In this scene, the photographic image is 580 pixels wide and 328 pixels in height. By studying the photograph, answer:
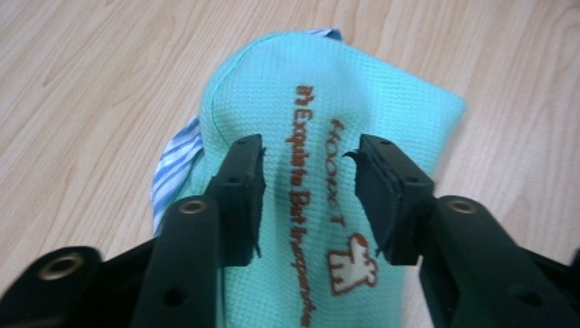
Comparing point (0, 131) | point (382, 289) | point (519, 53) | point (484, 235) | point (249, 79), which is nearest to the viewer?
point (484, 235)

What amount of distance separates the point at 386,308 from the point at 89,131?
0.193 metres

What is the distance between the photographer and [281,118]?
124 mm

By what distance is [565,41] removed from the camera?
0.161 m

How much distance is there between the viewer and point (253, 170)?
85 millimetres

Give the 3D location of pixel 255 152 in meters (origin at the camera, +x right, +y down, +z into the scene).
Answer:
(-0.011, -0.004, 0.094)

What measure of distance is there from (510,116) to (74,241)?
244 millimetres

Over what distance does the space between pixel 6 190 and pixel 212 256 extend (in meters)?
0.199

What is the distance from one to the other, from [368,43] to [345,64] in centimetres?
4.6

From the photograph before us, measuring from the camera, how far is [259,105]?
0.123 m

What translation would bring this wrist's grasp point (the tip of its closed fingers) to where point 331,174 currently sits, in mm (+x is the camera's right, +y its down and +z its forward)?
(7, 2, 6)

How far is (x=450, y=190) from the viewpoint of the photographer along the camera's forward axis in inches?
5.70

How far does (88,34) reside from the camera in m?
0.211

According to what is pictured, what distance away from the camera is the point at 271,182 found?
107 millimetres

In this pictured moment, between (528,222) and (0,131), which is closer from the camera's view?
(528,222)

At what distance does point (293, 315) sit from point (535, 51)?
7.33 inches

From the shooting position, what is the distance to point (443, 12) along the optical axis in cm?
17.8

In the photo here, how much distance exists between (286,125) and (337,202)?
0.125ft

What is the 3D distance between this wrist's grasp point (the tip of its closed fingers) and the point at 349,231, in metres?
0.029

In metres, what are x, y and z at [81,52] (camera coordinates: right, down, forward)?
(-0.146, -0.078, 0.206)

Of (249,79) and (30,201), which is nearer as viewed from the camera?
(249,79)

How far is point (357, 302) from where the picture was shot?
111 millimetres

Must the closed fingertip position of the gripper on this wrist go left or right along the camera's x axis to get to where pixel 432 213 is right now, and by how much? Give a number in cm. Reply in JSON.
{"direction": "right", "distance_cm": 2.5}

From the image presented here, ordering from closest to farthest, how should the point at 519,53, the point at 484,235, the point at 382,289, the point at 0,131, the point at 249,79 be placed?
the point at 484,235
the point at 382,289
the point at 249,79
the point at 519,53
the point at 0,131

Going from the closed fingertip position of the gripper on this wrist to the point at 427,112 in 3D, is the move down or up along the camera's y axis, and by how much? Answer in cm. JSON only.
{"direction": "up", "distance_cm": 2.6}

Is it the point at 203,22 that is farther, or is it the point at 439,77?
the point at 203,22

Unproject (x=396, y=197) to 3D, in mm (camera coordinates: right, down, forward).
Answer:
(27, 9, 76)
